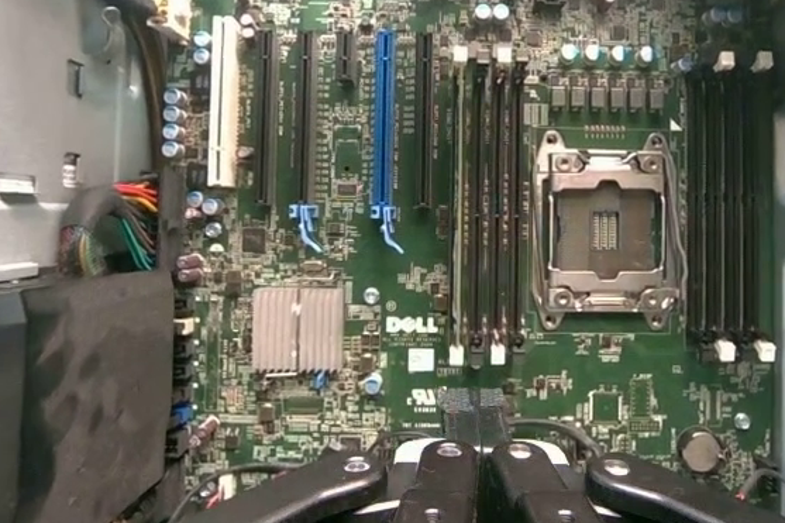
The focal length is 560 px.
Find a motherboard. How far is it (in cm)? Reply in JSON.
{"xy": [470, 172], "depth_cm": 29.0}
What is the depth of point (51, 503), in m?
0.18
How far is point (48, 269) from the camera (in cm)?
21.2
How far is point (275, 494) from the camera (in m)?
0.09
